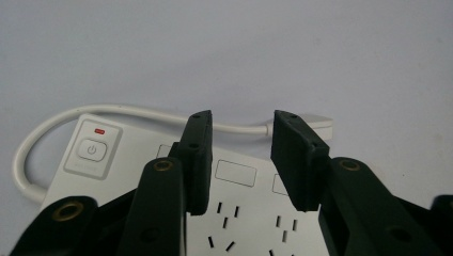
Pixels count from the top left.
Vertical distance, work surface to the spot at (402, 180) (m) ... 0.000
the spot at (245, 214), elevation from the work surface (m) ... 0.024
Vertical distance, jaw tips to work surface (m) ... 0.091
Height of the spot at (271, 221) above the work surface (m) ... 0.023
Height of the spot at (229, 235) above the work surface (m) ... 0.023
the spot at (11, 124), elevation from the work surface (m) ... 0.000
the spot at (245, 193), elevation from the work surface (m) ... 0.024
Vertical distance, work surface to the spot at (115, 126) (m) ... 0.026
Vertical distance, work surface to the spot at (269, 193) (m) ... 0.024
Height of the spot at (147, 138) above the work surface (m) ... 0.025
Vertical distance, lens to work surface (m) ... 0.197
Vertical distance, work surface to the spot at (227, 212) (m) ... 0.024
